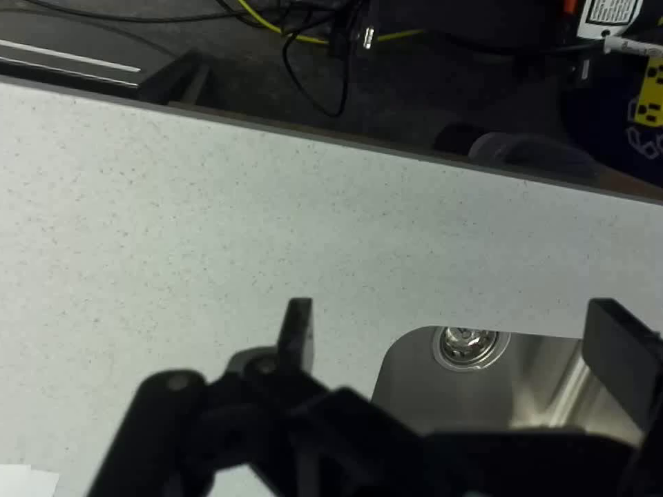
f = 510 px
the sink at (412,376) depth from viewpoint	70.8cm
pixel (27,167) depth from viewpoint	36.5cm
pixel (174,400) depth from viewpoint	10.3cm
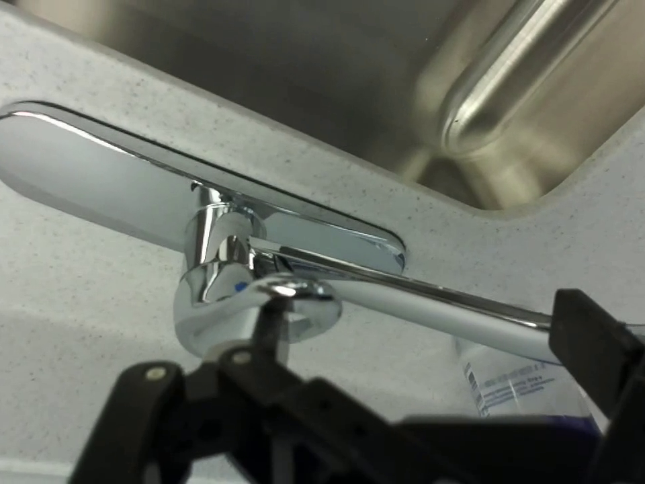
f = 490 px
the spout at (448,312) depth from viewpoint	21.5cm
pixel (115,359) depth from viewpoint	35.1cm
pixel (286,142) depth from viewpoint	27.0cm
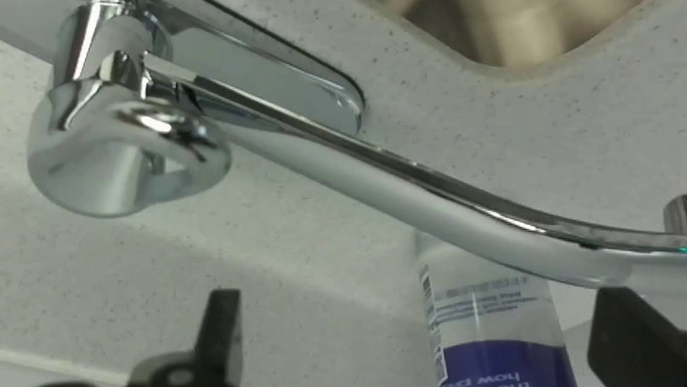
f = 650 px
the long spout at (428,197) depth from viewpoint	21.0cm
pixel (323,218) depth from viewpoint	41.4cm
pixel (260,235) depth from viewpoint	42.4cm
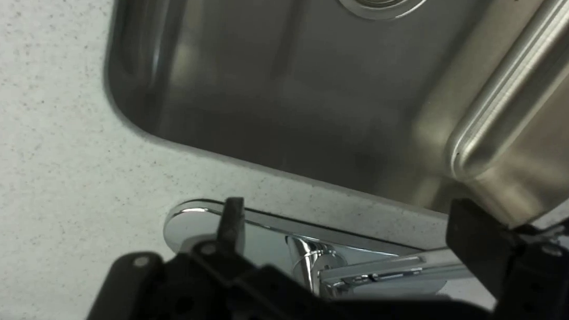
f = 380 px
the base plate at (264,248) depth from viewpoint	30.6cm
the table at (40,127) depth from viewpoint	24.0cm
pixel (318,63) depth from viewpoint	40.2cm
